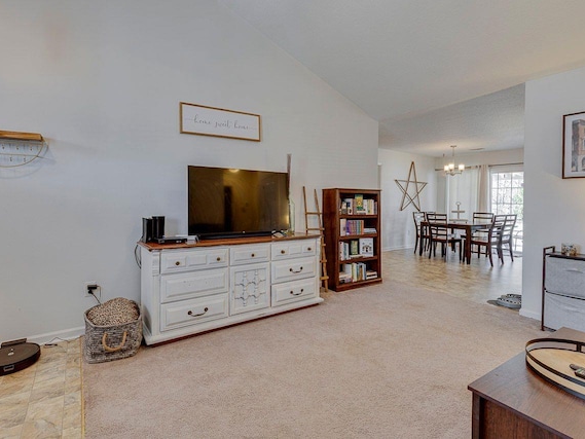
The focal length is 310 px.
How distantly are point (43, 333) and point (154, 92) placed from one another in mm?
2273

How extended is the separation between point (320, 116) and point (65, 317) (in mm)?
3465

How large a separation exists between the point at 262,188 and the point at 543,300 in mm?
2730

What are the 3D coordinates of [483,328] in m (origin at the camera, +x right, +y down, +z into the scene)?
(1.66, 0.95, 2.79)

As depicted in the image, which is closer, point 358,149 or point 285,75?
point 285,75

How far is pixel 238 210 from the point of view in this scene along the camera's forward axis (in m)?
3.03

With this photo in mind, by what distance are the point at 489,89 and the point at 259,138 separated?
8.25ft

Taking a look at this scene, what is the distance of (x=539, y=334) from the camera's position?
2681 mm

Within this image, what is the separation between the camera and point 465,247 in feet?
19.3

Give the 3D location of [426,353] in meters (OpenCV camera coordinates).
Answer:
(0.97, 0.97, 2.31)

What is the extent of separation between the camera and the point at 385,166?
730 centimetres

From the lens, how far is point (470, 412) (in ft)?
5.44

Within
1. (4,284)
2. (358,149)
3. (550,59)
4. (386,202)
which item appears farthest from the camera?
(386,202)

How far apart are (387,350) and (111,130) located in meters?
2.89

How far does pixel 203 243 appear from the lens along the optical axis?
8.45 feet

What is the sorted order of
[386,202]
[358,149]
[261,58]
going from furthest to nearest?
[386,202] → [358,149] → [261,58]

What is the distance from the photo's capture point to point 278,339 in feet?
8.26

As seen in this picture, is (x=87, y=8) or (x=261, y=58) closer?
(x=87, y=8)

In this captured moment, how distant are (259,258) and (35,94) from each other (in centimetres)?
225

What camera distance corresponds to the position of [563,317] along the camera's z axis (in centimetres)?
267

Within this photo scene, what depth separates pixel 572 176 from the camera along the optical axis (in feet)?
9.27

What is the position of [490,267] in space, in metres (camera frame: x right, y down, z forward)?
(3.36, 0.82, 5.44)

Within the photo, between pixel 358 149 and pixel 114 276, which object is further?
pixel 358 149
